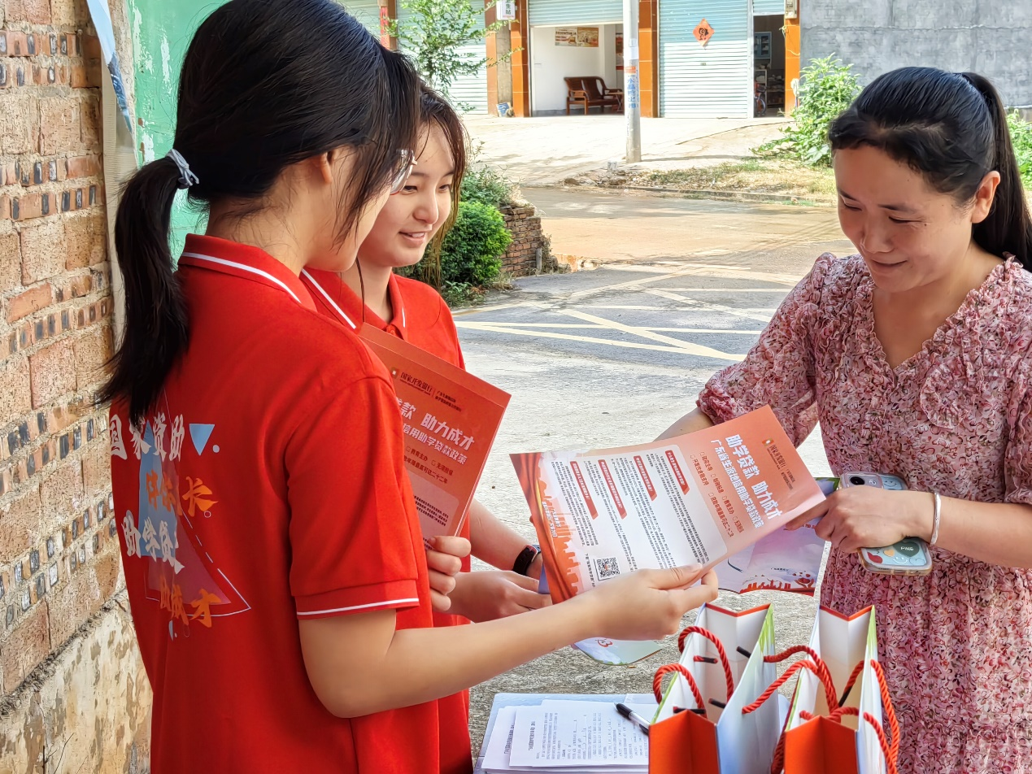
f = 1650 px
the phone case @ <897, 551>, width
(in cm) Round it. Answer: 7 cm
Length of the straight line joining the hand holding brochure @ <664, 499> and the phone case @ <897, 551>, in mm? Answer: 272 mm
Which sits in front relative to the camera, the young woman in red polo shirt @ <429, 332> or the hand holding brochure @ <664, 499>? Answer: the hand holding brochure
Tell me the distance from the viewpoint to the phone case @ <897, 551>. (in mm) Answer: 1839 mm
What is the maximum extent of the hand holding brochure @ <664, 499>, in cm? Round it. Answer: 30 cm
